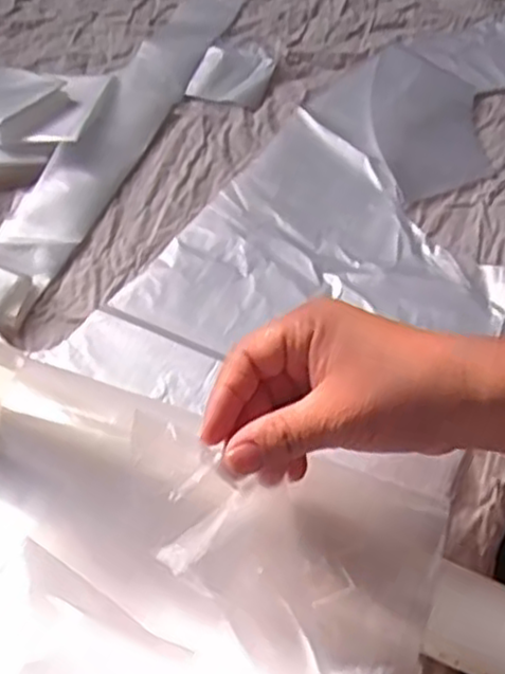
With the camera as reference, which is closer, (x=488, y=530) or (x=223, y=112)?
(x=488, y=530)

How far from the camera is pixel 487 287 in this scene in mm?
437

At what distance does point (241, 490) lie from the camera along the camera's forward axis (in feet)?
1.016

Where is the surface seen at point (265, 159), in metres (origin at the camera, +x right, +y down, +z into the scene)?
(0.009, -0.120, 0.509)

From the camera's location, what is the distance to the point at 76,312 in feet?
1.476

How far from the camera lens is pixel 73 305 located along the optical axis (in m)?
0.454

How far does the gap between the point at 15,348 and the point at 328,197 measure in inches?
8.44

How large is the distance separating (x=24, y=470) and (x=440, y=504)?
0.645 ft

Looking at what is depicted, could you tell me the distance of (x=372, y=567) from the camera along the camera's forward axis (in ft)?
1.067

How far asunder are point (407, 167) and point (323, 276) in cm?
10.6

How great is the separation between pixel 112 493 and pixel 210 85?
325 mm

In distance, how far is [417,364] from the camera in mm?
297

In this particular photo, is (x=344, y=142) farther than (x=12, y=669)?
Yes

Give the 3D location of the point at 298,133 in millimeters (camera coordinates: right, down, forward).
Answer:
(31, -139, 515)

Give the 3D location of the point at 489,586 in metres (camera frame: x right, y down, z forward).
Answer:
(0.100, 0.106, 0.328)

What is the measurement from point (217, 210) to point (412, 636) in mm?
278

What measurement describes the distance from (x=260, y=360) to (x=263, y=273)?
0.151m

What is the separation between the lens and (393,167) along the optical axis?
49.7cm

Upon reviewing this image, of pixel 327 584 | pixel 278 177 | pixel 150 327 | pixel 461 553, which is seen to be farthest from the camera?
pixel 278 177

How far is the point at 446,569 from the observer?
1.087 feet

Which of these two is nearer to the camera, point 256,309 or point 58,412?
point 58,412

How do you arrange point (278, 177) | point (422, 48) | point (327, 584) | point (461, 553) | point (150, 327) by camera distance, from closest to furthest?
point (327, 584) → point (461, 553) → point (150, 327) → point (278, 177) → point (422, 48)

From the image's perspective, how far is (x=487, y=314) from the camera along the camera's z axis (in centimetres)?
42.4
